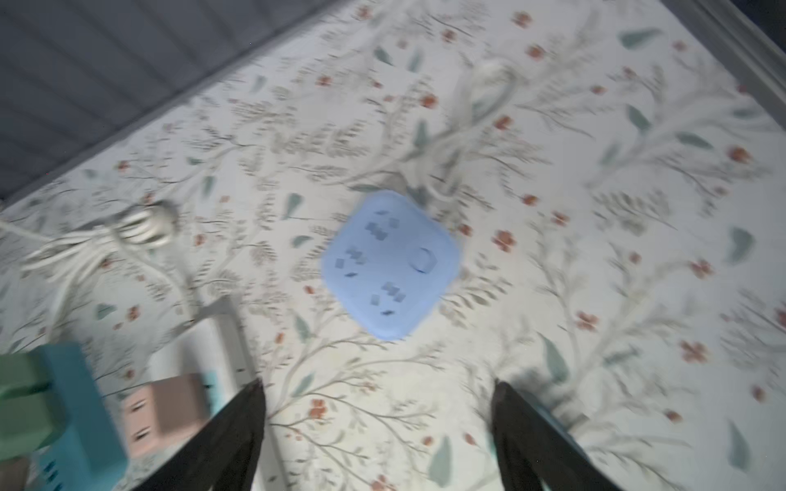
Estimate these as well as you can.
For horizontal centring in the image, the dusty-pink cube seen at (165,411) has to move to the right.
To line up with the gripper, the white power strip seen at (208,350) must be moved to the right in this image.
